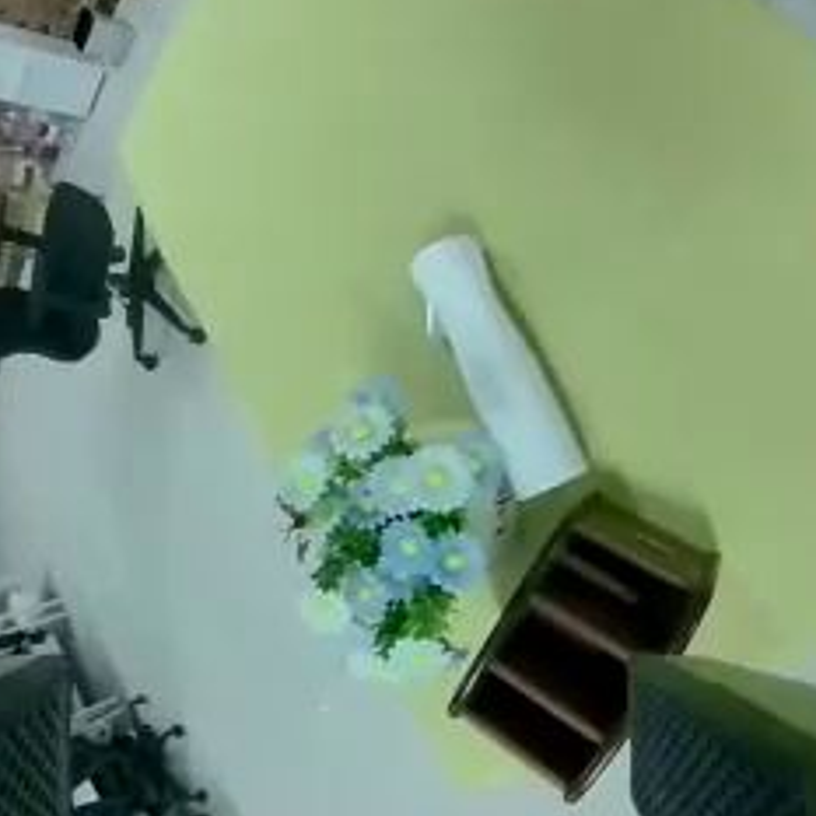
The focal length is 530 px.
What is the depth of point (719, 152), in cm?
28.2
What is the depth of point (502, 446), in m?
0.353
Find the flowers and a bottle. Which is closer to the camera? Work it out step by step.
Flowers: at (390, 516), depth ≈ 31.3 cm
Bottle: at (502, 358), depth ≈ 35.4 cm
Comparison: 31.3 < 35.4
Closer to the camera: flowers
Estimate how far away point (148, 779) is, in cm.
231.9
